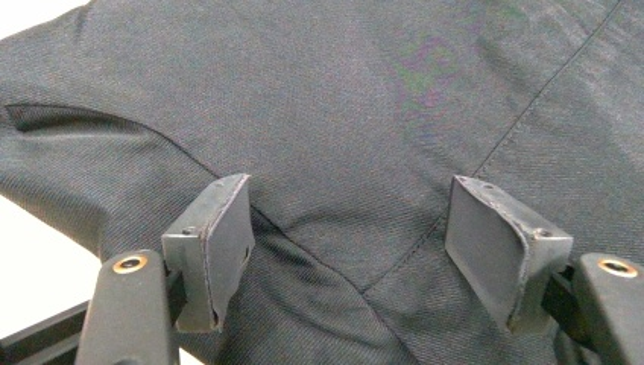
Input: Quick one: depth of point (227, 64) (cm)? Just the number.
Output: 16.9
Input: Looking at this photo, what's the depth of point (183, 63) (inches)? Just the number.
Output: 6.6
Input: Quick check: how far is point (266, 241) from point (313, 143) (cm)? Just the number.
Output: 4.9
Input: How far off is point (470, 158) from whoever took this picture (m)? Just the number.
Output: 0.150
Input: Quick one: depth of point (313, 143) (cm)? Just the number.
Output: 14.7
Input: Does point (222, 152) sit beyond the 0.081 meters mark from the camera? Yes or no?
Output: yes
